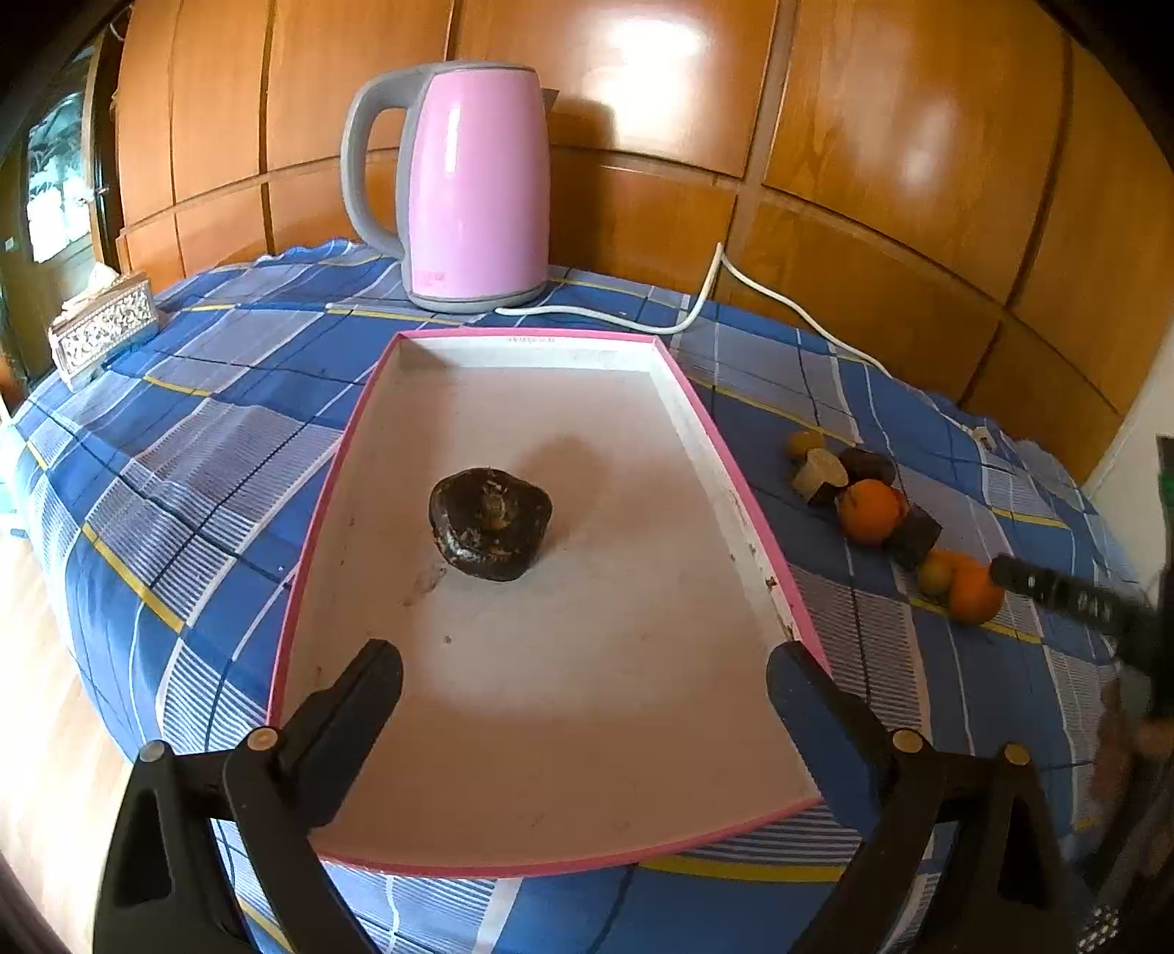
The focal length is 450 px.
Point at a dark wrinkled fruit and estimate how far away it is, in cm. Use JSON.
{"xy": [486, 518], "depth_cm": 17.2}
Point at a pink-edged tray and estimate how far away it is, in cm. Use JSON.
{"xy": [585, 713], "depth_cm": 14.8}
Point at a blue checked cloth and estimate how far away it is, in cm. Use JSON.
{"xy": [197, 498], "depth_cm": 18.7}
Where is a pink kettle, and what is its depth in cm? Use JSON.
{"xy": [470, 243], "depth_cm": 32.6}
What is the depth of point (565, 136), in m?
0.388
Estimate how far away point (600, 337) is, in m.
0.296
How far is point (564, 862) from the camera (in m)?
0.094
